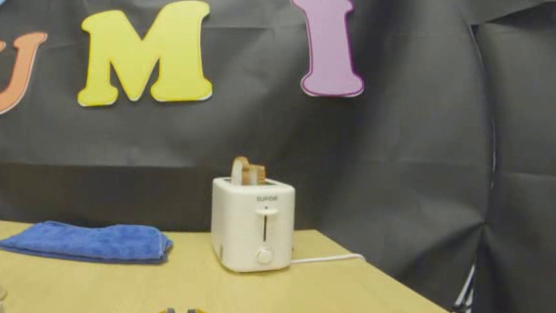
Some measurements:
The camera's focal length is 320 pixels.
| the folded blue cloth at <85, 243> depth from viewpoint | 495 millimetres |
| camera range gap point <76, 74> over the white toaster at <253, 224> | 186 millimetres |
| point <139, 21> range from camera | 698 millimetres |
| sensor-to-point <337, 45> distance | 694 millimetres |
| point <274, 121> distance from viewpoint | 710 millimetres |
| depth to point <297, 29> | 696 millimetres |
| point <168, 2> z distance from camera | 707 millimetres |
